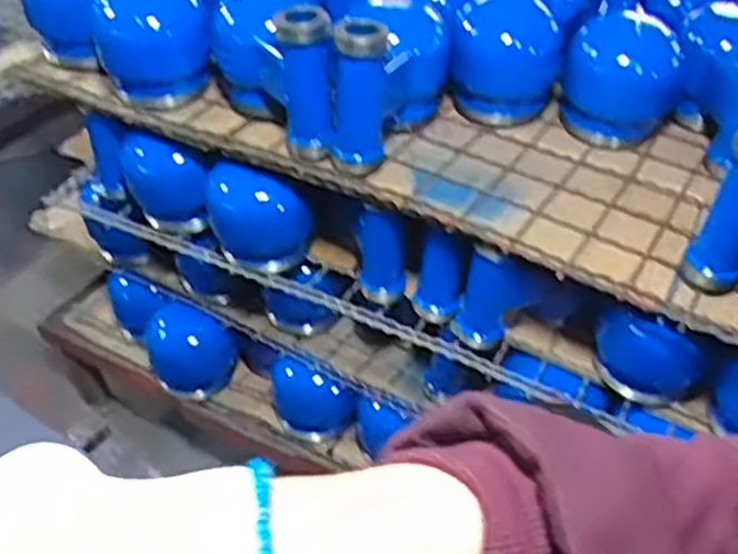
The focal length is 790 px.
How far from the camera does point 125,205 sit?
79.0 cm

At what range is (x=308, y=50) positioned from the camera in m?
0.587

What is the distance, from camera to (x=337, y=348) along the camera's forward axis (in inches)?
31.71

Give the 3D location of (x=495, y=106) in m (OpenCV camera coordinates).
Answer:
(0.112, -0.151, 0.696)

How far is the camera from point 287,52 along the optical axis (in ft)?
1.936

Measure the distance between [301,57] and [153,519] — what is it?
1.460 ft

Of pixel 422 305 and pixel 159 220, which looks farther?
pixel 159 220

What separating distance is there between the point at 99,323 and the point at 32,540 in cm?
81.2

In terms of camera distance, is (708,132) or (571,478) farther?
(708,132)

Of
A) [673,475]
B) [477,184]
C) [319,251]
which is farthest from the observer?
[319,251]

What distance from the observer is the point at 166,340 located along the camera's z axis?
2.854ft

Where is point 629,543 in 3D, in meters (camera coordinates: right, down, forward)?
(0.073, 0.075, 0.218)

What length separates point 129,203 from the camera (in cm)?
78.9

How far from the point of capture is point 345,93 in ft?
1.922

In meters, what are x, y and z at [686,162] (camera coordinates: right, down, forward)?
(0.274, -0.099, 0.669)

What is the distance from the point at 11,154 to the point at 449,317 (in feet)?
3.177

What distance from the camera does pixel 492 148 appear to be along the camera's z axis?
668 millimetres

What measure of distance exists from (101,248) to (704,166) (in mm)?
639

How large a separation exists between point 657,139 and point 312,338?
390 mm

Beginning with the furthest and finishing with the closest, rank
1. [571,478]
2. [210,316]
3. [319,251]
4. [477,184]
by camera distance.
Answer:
[210,316], [319,251], [477,184], [571,478]

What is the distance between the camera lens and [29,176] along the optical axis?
1368mm

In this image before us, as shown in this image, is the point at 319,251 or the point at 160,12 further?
the point at 319,251

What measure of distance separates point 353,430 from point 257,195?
293mm
